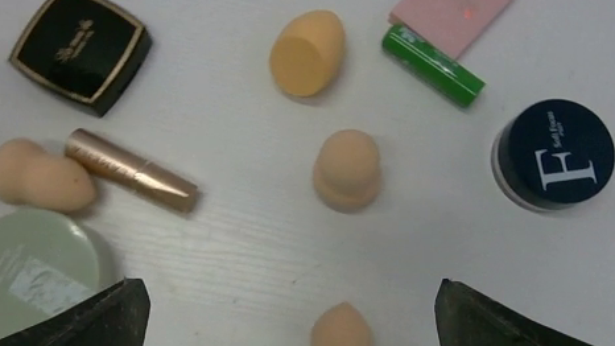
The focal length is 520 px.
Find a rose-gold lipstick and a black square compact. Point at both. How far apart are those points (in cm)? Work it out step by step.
Rose-gold lipstick: pixel (131, 171), depth ≈ 29.6 cm
Black square compact: pixel (79, 46), depth ≈ 30.9 cm
Offset in the image plane ≈ 8.3 cm
Depth offset = 30.9 - 29.6 = 1.3 cm
Distance = sqrt(offset in the image plane^2 + depth offset^2) = sqrt(8.3^2 + 1.3^2) = 8.4 cm
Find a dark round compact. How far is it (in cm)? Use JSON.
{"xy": [553, 153], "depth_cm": 29.4}
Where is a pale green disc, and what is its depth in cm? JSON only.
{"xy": [29, 274], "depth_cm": 27.4}
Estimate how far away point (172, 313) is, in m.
0.299
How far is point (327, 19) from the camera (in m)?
0.301
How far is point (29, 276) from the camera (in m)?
0.274
